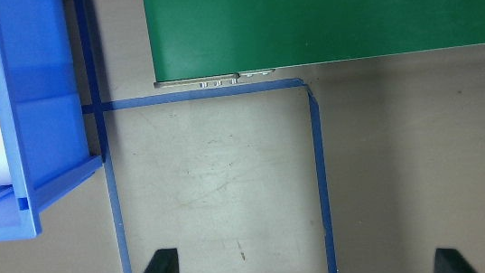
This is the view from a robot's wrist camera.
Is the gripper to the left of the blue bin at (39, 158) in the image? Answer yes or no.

No.

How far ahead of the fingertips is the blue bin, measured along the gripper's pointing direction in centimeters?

20.9

